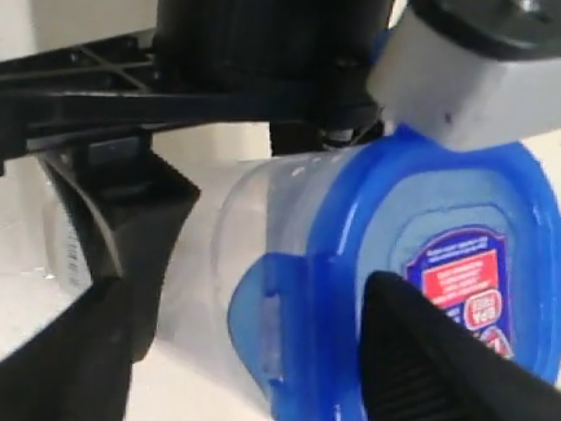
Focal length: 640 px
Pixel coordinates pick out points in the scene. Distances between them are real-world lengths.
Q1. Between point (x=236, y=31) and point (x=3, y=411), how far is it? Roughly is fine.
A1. about 116 millimeters

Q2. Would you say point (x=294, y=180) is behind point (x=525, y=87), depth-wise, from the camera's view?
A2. yes

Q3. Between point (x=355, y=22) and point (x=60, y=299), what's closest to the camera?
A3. point (x=355, y=22)

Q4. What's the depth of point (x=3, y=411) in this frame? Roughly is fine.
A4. about 70 millimeters

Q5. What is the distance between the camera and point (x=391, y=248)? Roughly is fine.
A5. about 143 millimeters

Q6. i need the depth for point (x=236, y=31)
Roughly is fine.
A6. about 161 millimeters

